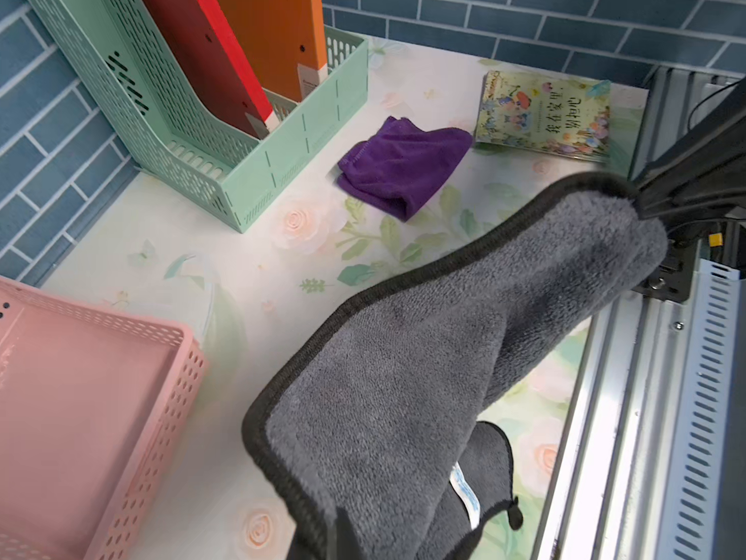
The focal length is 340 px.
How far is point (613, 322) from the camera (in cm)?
39.6
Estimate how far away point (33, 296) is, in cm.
40.6
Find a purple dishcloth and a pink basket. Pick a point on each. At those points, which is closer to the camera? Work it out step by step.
Purple dishcloth: at (396, 168), depth: about 49.8 cm
Pink basket: at (14, 431), depth: about 41.0 cm
Comparison: 41.0 < 49.8
Answer: pink basket
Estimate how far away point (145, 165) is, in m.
0.55
